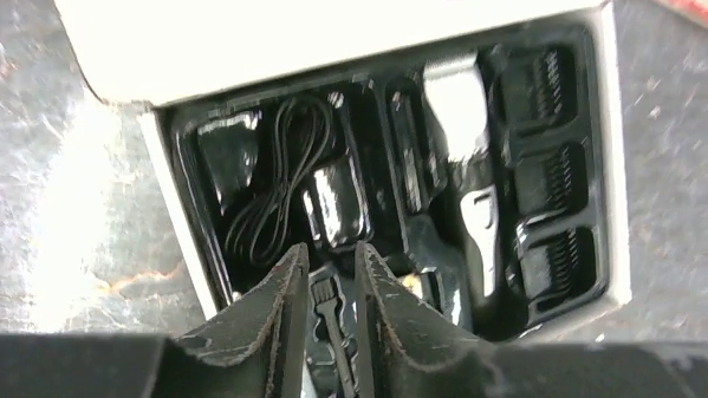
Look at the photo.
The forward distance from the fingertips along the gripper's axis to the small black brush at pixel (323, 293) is 4.3 cm.
